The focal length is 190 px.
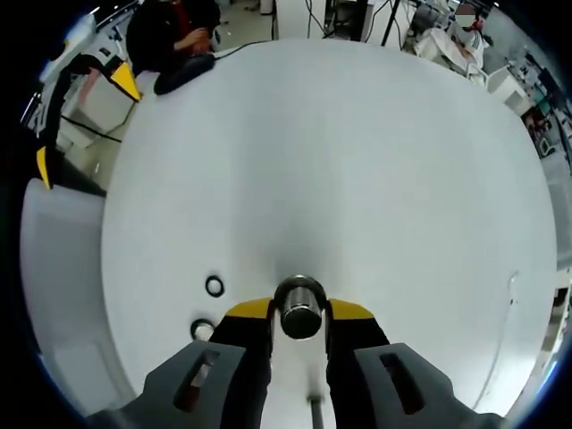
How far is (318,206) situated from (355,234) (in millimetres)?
38

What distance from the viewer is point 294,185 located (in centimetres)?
16.0

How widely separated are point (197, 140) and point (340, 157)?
0.152m

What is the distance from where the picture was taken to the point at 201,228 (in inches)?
6.10

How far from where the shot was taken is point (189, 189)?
0.538 feet

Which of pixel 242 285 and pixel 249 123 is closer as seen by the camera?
pixel 242 285

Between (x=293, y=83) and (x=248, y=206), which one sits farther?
(x=293, y=83)

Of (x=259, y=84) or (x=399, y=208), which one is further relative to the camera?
(x=259, y=84)

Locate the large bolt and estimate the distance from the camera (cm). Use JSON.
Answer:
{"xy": [299, 302], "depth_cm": 8.2}

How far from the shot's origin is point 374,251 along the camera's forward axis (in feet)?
0.476

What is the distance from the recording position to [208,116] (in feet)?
0.602

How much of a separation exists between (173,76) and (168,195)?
198mm

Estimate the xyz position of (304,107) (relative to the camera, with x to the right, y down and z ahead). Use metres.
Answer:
(0.013, -0.119, 0.179)

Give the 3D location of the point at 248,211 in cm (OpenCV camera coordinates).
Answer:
(-3.7, -0.6, 15.7)

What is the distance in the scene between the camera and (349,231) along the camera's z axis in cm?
15.0

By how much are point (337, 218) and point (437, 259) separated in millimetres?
110

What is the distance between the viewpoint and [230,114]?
182 mm

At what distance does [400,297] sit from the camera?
135mm

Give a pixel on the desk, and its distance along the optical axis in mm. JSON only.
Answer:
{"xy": [313, 160], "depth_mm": 164}
